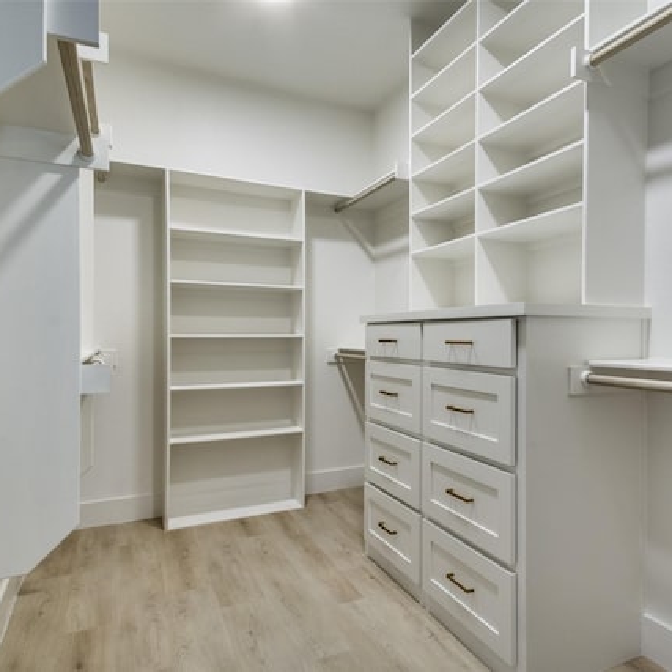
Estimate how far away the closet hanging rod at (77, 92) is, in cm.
106.8
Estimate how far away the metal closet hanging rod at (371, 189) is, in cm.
296.2
